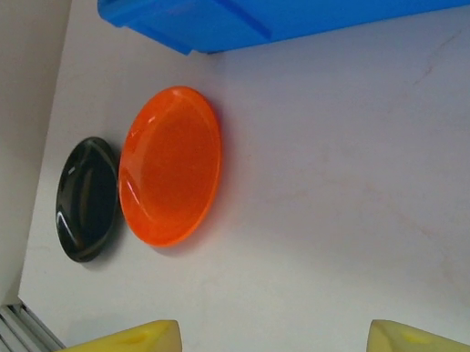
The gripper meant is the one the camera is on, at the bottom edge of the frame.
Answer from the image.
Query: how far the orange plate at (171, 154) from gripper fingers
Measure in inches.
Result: Distance is 11.2 inches.
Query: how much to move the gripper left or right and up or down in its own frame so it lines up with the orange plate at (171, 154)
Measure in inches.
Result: The gripper should go 3.9 inches to the left and 1.3 inches down.
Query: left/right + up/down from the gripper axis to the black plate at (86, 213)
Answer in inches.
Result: In gripper coordinates, pointing the fingers straight at the black plate at (86, 213) calls for a shift of 8.9 inches to the left and 4.9 inches down.
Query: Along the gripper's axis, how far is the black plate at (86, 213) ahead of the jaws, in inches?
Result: Estimated 12.3 inches.
